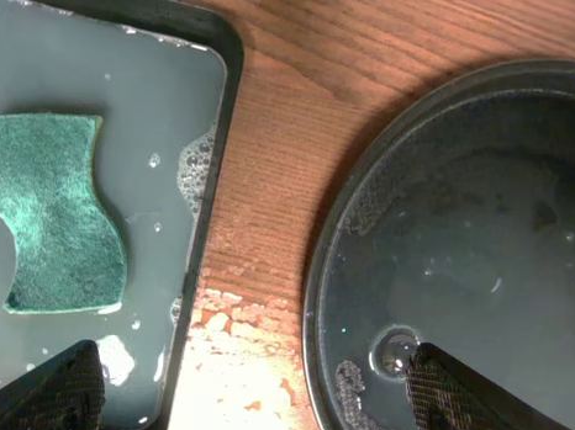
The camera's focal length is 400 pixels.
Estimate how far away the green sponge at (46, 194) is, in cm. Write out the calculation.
Physical size ≈ 11.2 cm
Edges: (31, 113), (68, 312)
Size in the image = sqrt((68 - 31)^2 + (312 - 113)^2) = 202 px
Depth = focal length * physical size / size in the image = 400 * 11.2 / 202 = 22.2 cm
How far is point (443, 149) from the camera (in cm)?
28.2
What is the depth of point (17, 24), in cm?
24.5
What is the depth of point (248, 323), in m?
0.277
